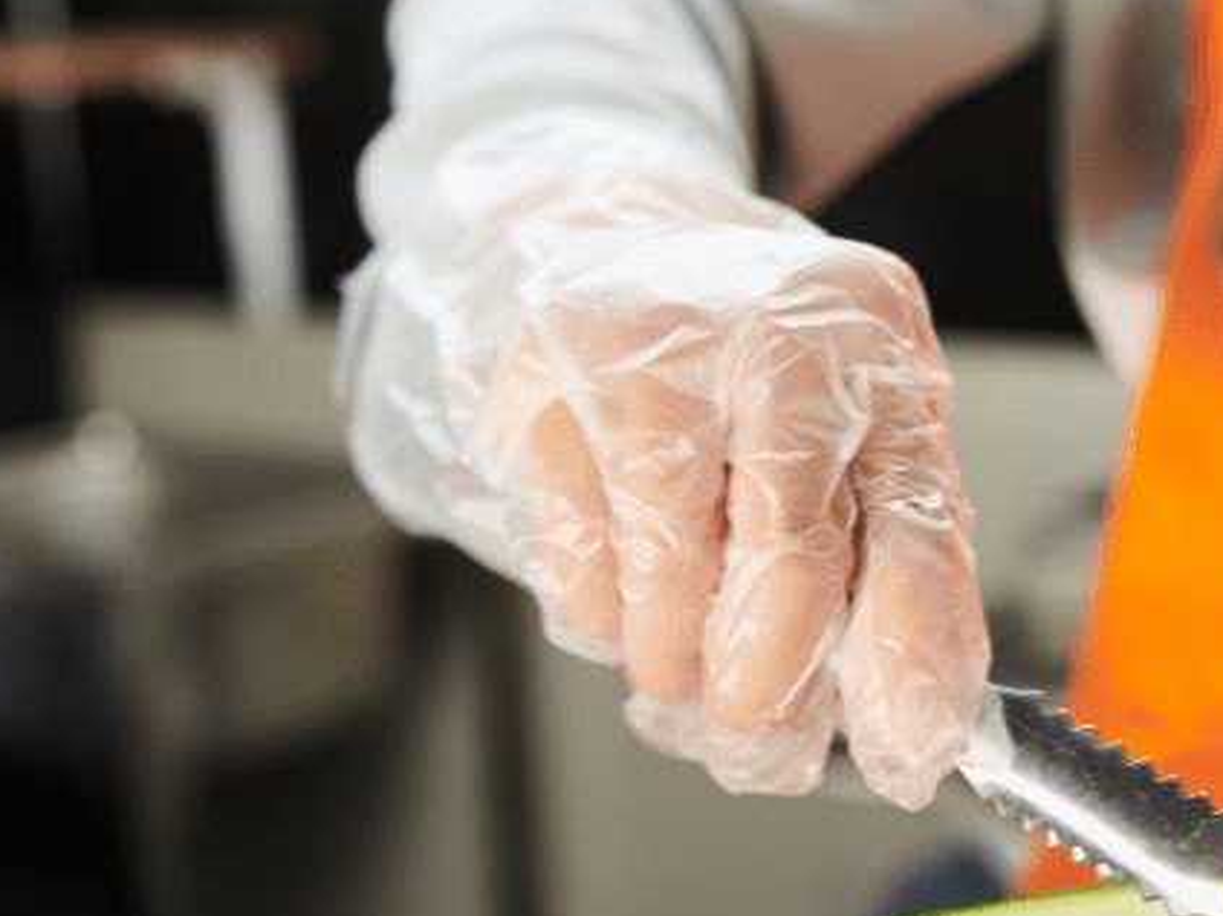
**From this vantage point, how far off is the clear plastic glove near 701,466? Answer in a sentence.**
The depth is 67.7 centimetres.

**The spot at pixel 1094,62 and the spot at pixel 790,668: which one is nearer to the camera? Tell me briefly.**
Looks like the spot at pixel 790,668.

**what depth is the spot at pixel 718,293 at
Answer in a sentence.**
Its depth is about 67.5 centimetres.

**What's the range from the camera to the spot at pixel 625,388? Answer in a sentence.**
That's 68.1 centimetres.

